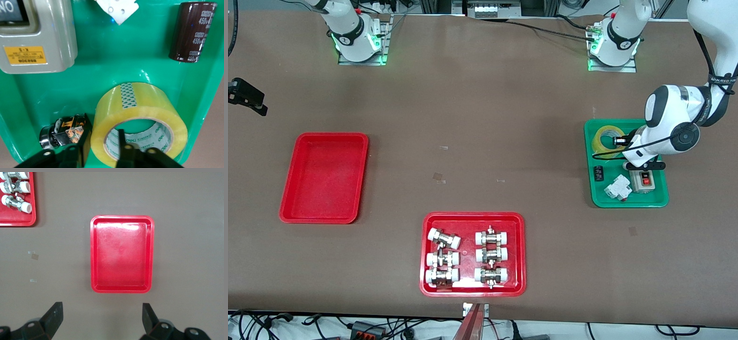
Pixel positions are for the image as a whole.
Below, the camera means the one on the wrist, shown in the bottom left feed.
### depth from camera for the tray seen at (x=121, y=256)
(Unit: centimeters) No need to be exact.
around 60 centimeters

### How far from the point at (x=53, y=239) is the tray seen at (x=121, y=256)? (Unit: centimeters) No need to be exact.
around 31 centimeters

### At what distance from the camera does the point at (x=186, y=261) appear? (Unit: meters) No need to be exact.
around 0.61 meters

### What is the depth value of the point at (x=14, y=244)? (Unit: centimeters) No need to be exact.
around 60 centimeters

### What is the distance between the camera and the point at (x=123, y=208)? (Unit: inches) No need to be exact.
around 23 inches

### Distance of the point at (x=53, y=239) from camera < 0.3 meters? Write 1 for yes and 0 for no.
0

